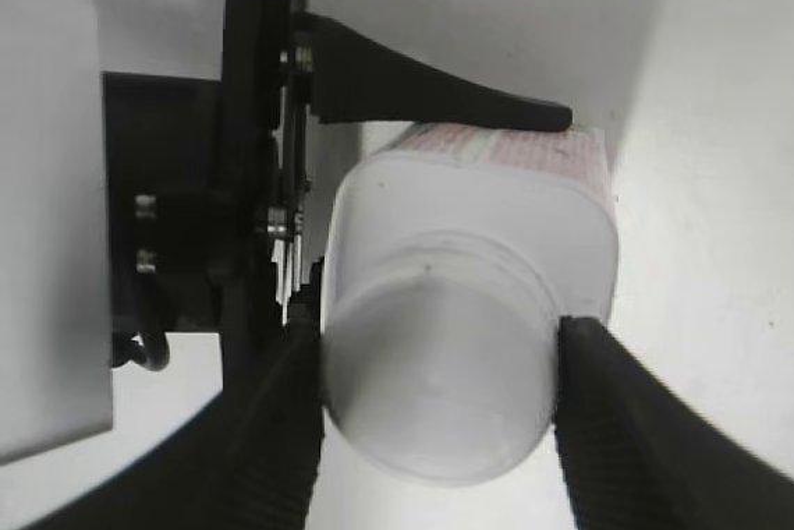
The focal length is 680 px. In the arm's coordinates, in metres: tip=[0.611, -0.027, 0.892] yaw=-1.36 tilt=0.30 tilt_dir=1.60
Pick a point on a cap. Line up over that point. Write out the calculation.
Cap: at (439, 385)
Where the gripper would land: (442, 369)
Offset right in the image ≈ 0.004 m
Offset up in the image ≈ 0.007 m, ignoring height (the point only appears below the landing spot because of the viewpoint)
Image right, in the arm's axes = (cos(yaw), sin(yaw)) = (cos(-1.36), sin(-1.36)) = (0.209, -0.978)
Image up, in the arm's axes = (-sin(yaw), cos(yaw)) = (0.978, 0.209)
Move = offset right · image right + offset up · image up = 0.004 · (0.209, -0.978) + 0.007 · (0.978, 0.209) = (0.008, -0.002) m
Target = tip + move = (0.611, -0.027) + (0.008, -0.002) = (0.619, -0.029) m
Distance to move = √(0.008² + (-0.002)²) = 0.008 m
Lined up already (within 0.02 m)? 0.008 < 0.02, so yes
